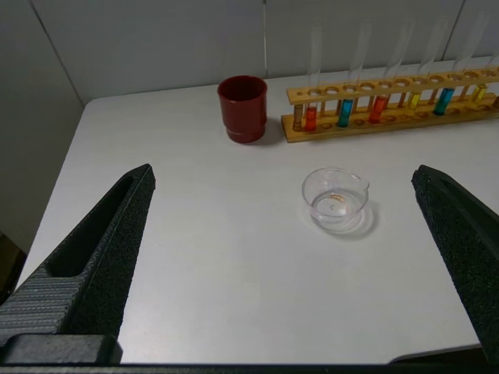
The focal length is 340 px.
How long is the dark red opaque cup, as best you can tell? 11 centimeters
How far should the jaws open to grab the dark red opaque cup? 7 centimeters
I want to know how far the dark red opaque cup is from the camera. 59 centimeters
